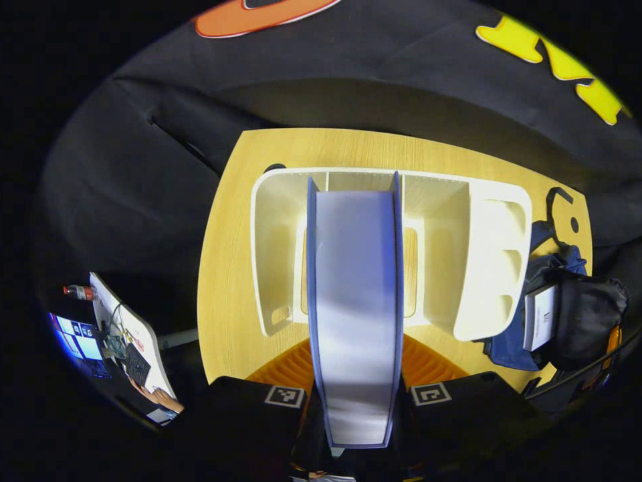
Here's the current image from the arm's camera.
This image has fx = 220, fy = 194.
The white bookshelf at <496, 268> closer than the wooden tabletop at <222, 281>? yes
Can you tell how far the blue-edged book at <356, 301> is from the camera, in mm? 94
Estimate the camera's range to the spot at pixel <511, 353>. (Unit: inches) 10.3
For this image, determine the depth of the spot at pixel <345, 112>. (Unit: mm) 356
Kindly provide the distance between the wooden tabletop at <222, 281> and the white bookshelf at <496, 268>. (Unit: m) 0.469
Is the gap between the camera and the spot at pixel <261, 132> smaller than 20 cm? no
